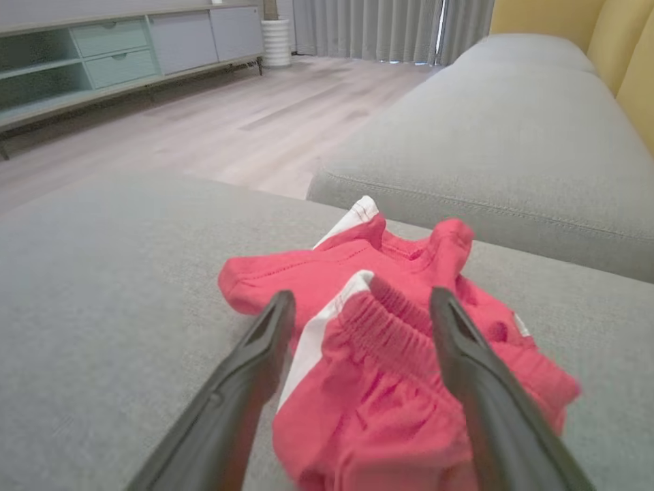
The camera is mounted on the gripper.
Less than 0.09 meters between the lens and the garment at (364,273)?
No
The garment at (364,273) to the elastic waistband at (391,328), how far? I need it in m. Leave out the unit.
0.03
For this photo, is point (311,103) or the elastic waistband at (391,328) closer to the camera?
elastic waistband at (391,328)
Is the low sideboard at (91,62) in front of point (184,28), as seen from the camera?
Yes
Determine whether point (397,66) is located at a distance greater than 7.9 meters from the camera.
No
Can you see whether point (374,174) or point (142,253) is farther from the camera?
point (374,174)
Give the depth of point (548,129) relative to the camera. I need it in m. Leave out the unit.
0.56
